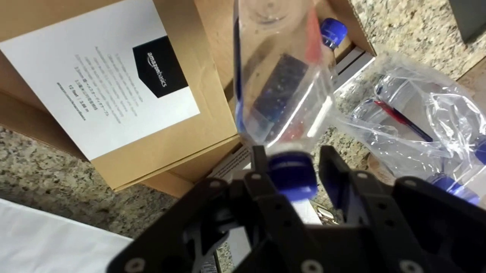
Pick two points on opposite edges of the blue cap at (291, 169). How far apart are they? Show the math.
Actual size: about 2.8 cm
Endpoints: (289, 151), (296, 201)
Size in the image = sqrt((296 - 289)^2 + (201 - 151)^2) = 50 px
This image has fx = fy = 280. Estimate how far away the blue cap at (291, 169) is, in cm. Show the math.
Depth = focal length * actual size / size in the image = 280 * 2.8 / 50 = 15.7 cm
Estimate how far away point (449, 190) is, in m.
0.329
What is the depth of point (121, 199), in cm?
42.4
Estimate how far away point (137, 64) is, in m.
0.258
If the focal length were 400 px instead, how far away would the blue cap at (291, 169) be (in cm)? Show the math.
Depth = focal length * actual size / size in the image = 400 * 2.8 / 50 = 22.4 cm
